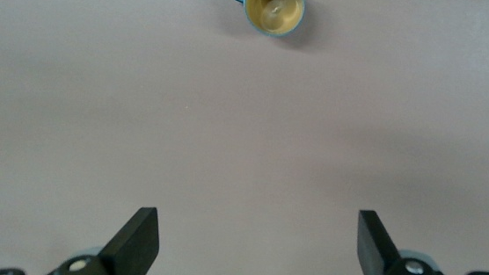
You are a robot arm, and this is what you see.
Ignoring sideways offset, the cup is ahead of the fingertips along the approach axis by 15.2 in.
